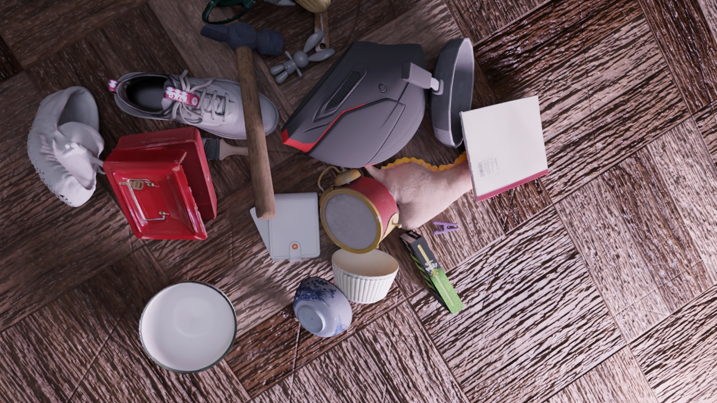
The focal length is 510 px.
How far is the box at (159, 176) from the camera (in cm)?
79.9
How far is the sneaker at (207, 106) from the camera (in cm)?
80.3
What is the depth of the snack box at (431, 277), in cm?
91.2
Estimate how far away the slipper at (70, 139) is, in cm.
74.2
